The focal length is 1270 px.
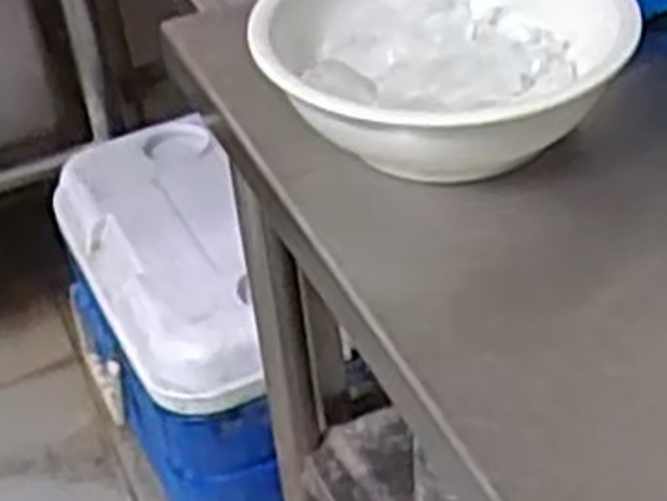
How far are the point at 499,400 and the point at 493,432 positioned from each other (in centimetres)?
1.8

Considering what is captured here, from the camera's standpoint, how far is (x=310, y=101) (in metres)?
0.648

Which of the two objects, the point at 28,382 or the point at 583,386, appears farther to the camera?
the point at 28,382

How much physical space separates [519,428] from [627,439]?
0.047 meters

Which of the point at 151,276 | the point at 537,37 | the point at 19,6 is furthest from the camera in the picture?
the point at 19,6

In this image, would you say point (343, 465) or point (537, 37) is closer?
point (537, 37)

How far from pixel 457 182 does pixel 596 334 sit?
13.8cm

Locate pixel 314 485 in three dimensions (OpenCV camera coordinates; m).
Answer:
(-0.014, 0.192, 1.063)

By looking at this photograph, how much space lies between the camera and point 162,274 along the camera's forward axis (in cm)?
126.5

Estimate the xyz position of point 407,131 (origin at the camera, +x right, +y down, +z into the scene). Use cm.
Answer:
(3.6, -5.9, 62.5)

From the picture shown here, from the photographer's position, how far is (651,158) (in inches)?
29.37

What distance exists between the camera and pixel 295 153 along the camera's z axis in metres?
0.731

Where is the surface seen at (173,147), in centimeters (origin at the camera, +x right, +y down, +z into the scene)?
(-17.4, -11.3, 142.0)

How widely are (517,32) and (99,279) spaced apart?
0.710 m

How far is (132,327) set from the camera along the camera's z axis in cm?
125.0

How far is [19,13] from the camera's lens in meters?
1.524

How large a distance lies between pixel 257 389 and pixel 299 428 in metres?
0.104

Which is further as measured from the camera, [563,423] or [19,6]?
[19,6]

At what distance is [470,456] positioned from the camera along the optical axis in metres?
0.537

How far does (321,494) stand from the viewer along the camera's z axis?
1.050m

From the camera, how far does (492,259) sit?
2.104 feet

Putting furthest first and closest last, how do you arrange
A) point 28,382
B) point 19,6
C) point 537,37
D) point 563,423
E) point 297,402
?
point 28,382, point 19,6, point 297,402, point 537,37, point 563,423

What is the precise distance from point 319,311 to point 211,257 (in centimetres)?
21.9
